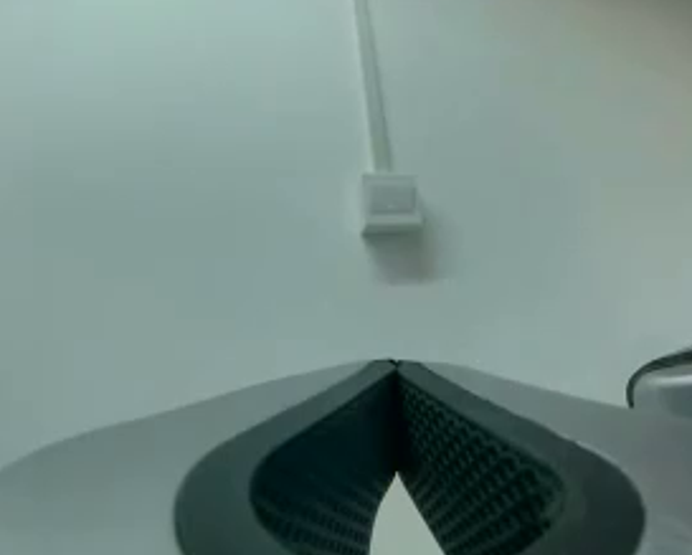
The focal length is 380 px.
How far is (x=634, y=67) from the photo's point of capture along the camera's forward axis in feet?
2.557

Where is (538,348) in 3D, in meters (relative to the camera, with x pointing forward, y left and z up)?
(0.576, -0.301, -0.125)

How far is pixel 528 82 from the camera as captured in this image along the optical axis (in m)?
0.686

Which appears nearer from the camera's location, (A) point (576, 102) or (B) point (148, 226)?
(B) point (148, 226)

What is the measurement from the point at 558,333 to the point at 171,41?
2.749 ft

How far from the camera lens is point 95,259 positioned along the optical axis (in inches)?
19.61

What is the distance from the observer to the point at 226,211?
0.539 m

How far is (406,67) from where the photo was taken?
637 mm

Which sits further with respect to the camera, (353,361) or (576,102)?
(576,102)

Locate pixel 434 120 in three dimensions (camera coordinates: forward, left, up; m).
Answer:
(0.624, -0.156, 0.276)

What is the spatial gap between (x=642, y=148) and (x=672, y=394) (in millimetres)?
919

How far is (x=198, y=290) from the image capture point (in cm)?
51.5

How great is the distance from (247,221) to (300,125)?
180 millimetres

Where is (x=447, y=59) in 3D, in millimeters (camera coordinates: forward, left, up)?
(658, -199, 431)

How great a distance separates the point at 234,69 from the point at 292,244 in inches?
12.74

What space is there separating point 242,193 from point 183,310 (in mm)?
181

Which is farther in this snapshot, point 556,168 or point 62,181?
point 556,168

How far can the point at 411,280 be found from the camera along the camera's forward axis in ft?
1.854

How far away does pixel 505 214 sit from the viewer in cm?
61.1

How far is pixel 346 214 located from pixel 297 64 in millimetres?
291

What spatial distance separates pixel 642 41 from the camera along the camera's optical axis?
822mm
